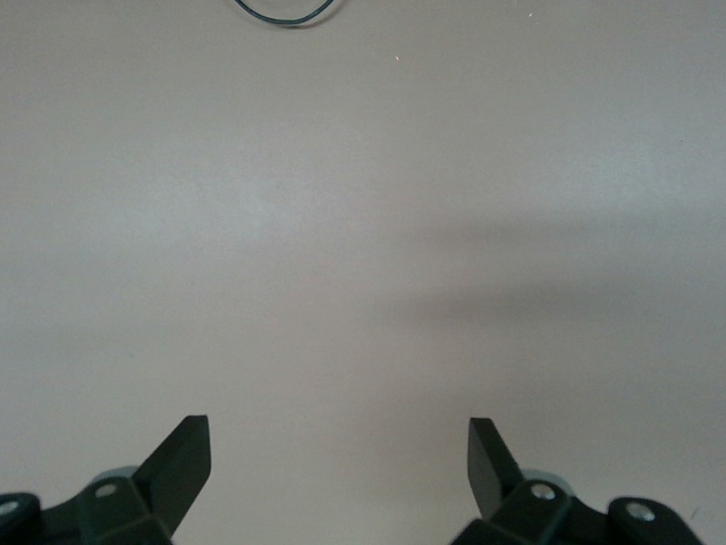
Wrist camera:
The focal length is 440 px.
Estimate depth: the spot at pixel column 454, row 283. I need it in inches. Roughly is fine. 22 inches.
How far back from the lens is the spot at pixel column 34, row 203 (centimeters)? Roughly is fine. 57 centimeters.
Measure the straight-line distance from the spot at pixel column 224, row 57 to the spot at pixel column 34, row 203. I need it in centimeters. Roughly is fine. 31 centimeters.
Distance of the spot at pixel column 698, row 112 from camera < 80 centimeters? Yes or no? Yes.
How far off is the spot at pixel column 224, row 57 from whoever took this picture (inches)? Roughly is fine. 21 inches.
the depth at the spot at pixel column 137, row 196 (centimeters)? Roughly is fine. 57 centimeters.
